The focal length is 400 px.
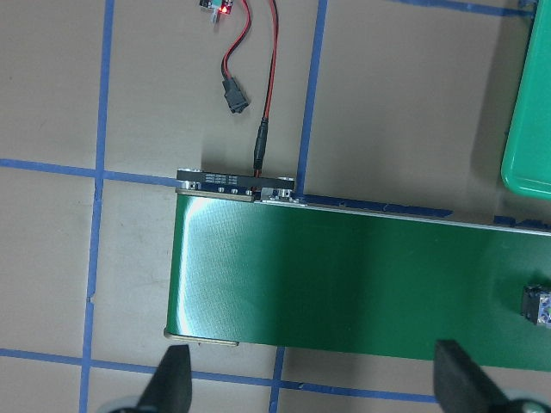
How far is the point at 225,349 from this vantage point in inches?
19.69

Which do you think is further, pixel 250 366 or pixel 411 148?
pixel 250 366

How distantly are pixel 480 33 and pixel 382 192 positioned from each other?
0.212 m

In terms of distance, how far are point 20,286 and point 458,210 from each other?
54.3 cm

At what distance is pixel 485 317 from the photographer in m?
0.419

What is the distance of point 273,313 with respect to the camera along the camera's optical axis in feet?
1.368

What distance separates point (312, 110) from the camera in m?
0.467

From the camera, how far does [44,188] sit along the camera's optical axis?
47.6 cm

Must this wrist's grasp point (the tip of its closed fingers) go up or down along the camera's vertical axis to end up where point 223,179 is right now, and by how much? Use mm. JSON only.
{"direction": "up", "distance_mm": 87}

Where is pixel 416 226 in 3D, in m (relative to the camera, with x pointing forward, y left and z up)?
(0.408, -0.141, -0.019)

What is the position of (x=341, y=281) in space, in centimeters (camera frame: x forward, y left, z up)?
(41.4, -6.6, -7.6)

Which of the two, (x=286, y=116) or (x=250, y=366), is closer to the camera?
(x=286, y=116)

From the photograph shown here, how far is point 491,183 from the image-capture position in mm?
477

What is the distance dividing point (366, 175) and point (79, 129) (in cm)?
34.2

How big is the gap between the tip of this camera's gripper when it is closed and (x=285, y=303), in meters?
0.259

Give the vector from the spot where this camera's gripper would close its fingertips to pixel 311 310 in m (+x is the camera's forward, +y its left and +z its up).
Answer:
(0.256, -0.022, -0.049)

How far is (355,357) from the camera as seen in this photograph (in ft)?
1.645

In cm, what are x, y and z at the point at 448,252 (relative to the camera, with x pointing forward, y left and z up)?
(41.1, -17.6, -4.6)

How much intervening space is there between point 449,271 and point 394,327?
81 millimetres

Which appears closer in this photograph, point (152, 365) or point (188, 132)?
point (188, 132)

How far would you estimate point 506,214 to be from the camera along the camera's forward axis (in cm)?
48.1

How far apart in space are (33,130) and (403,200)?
44.6 centimetres

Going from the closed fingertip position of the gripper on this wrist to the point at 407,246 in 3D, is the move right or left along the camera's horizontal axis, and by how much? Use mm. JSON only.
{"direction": "right", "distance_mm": 121}

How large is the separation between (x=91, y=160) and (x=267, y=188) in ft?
0.709

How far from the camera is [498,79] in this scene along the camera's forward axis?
18.25 inches
